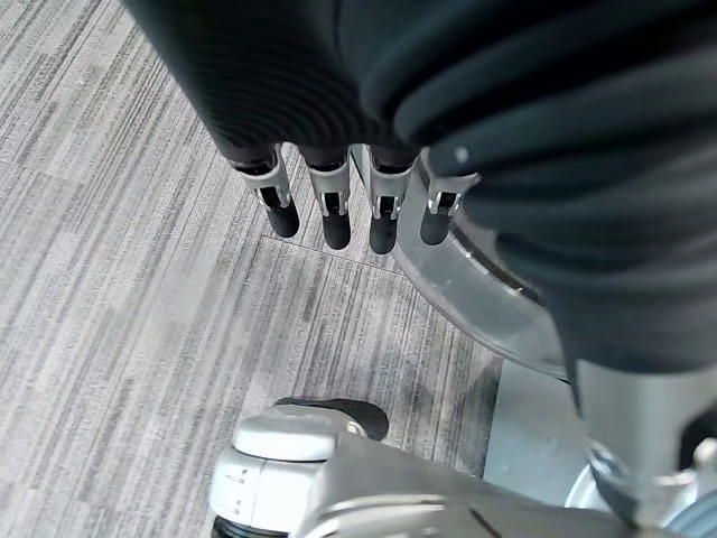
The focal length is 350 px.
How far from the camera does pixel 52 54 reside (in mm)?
627

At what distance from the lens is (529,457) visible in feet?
1.440

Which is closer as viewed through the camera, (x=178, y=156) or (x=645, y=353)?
(x=645, y=353)

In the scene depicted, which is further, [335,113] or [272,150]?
[272,150]

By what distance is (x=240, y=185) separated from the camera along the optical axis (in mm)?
609

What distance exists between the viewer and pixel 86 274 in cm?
54.1

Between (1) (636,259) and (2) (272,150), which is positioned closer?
(1) (636,259)

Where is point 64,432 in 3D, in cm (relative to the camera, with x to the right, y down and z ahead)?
(-42.0, 19.7, 48.5)

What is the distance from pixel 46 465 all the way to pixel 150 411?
144 millimetres

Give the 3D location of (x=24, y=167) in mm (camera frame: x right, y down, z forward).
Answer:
(-563, -201, 570)

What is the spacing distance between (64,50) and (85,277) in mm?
445

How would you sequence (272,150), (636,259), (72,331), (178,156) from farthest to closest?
(178,156) > (72,331) > (272,150) > (636,259)

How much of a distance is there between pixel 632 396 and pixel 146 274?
62.6 centimetres

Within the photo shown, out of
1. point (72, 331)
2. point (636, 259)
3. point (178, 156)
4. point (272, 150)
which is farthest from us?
point (178, 156)

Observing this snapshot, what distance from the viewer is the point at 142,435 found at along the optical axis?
497mm

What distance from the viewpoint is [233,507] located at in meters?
0.238

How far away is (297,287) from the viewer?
0.576 meters

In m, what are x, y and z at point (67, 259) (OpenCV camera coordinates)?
(-0.463, -0.047, 0.543)

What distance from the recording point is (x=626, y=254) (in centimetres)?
6.1

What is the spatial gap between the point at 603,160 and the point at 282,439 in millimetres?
264

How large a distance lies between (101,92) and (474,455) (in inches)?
34.77

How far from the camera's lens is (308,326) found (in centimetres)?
56.2

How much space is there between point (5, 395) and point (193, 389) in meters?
0.253
